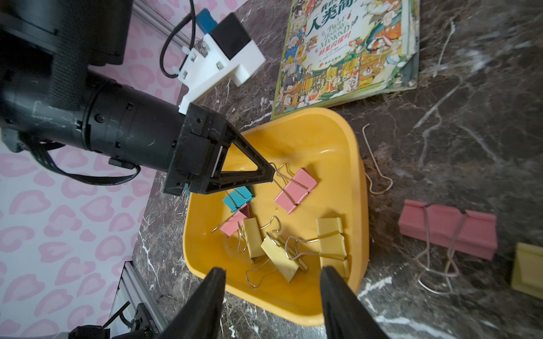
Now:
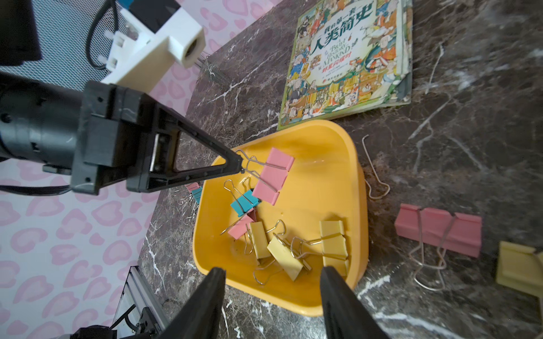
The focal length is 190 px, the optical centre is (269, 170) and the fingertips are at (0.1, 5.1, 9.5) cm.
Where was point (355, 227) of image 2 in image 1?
[356, 225]
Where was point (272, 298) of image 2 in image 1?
[265, 304]
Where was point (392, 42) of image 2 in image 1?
[396, 19]
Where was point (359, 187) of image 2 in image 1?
[360, 181]
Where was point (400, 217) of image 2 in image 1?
[404, 215]
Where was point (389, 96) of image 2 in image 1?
[393, 80]
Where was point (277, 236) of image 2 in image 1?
[271, 234]
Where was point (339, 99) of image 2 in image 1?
[337, 85]
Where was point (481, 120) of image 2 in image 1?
[497, 105]
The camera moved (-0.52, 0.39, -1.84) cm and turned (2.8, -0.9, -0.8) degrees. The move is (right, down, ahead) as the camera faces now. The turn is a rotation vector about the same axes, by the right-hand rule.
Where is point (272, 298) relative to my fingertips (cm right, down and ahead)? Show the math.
In image 1: (265, 304)
Lens distortion: small
Without the rotation = (265, 304) rotated by (-2.8, 0.9, 0.8) degrees = (266, 318)
Shift in y = 318 - 298 = 20 px
Pixels from centre = 318 - 170 = 148 px
Depth = (focal length * move down - pixels from centre * move ahead) / shift = (190 * 0.39 - 148 * (-1.84)) / 20 = (74.1 - (-272.32)) / 20 = 346.42 / 20 = 17.3 cm
Right of the camera: about 0.3 cm
Down from the camera: about 10.9 cm
From the fingertips = (right, down, depth) - fingertips = (0.3, 10.9, 17.3) - (0.1, 5.1, 9.5) = (0.2, 5.8, 7.8) cm
Between the fingers? no
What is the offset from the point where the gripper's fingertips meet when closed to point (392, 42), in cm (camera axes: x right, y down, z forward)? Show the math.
In image 1: (396, 19)
Lens distortion: small
Without the rotation = (396, 19) rotated by (-2.8, 0.9, 0.8) degrees = (398, 34)
Shift in y = 34 - 42 = -8 px, too small to triangulate
Depth by eye: about 21.9 cm
Right of the camera: about 14.2 cm
Down from the camera: about -13.7 cm
From the fingertips = (right, down, depth) - fingertips = (14.2, -13.7, 21.9) - (0.1, 5.1, 9.5) = (14.1, -18.8, 12.4) cm
Between the fingers? no
